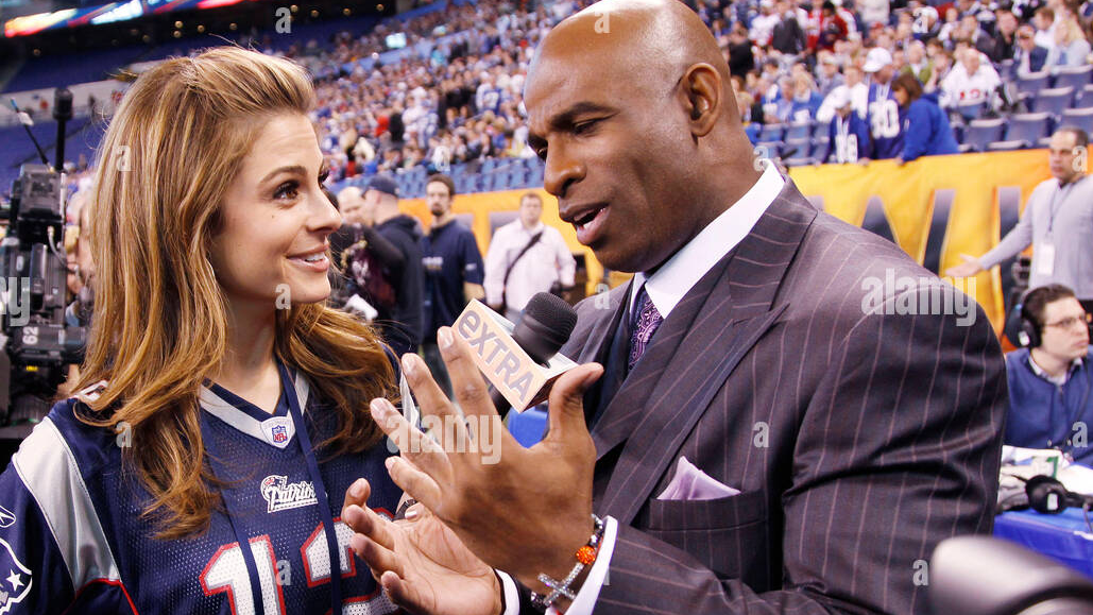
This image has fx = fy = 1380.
Find the distance between the handheld microphone and the camera.
A. 3.70 m
B. 2.22 m
C. 1.33 m
C
